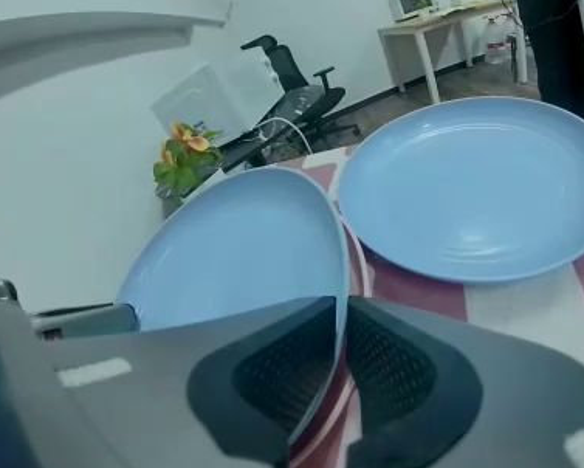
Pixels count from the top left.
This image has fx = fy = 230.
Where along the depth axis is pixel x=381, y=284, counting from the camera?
about 16.6 centimeters

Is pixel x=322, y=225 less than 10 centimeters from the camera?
no

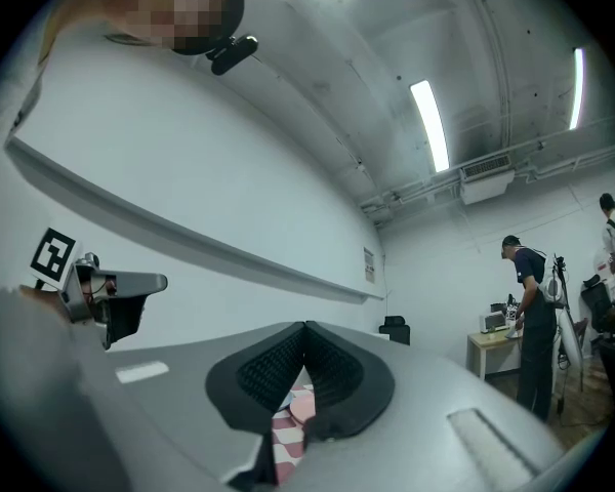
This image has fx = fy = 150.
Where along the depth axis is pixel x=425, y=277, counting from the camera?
about 223.4 centimeters

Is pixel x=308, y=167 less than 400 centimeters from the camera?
yes

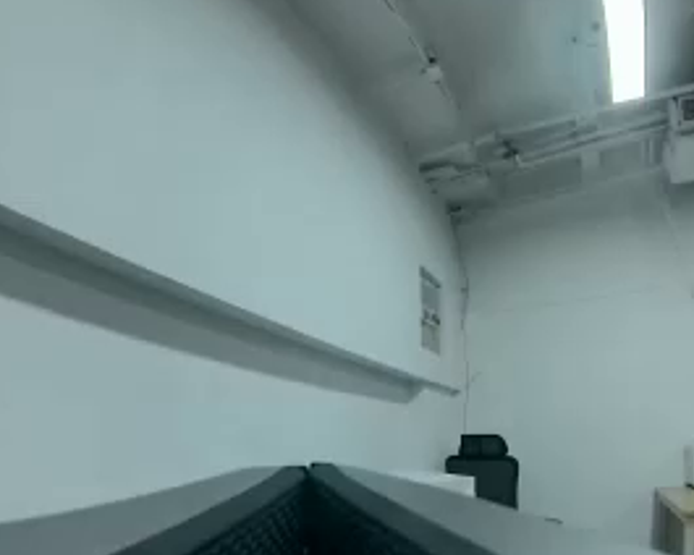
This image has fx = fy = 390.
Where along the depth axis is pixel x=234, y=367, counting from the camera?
about 131.1 centimeters

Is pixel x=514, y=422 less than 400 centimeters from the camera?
yes

